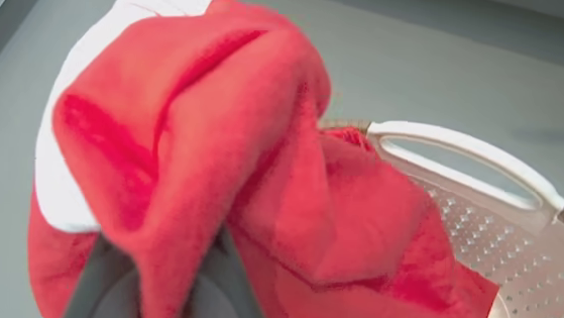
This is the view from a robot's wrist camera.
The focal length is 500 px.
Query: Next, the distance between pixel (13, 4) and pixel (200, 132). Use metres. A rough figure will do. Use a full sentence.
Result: The distance separating pixel (13, 4) and pixel (200, 132) is roughly 0.70 m.
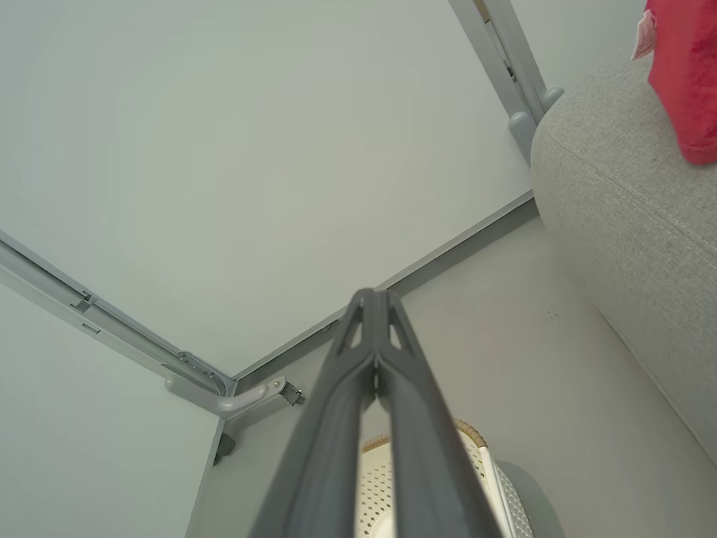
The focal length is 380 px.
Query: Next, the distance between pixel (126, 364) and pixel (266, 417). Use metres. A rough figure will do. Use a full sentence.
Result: The distance separating pixel (126, 364) and pixel (266, 417) is roughly 0.35 m.
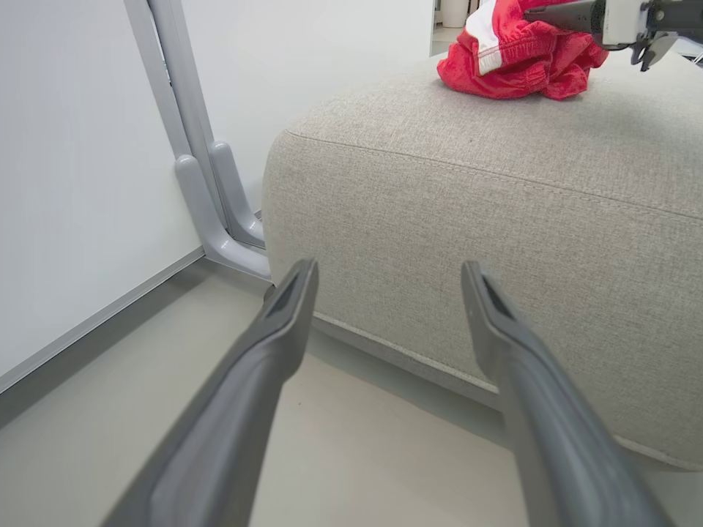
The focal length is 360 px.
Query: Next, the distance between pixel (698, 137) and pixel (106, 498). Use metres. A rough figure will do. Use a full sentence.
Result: The distance separating pixel (698, 137) and pixel (106, 498) is roughly 0.67 m.
